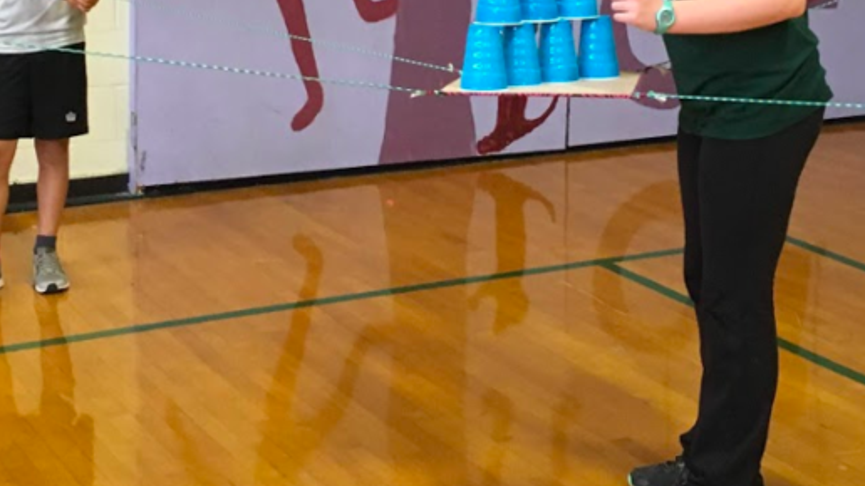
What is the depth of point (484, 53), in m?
3.074
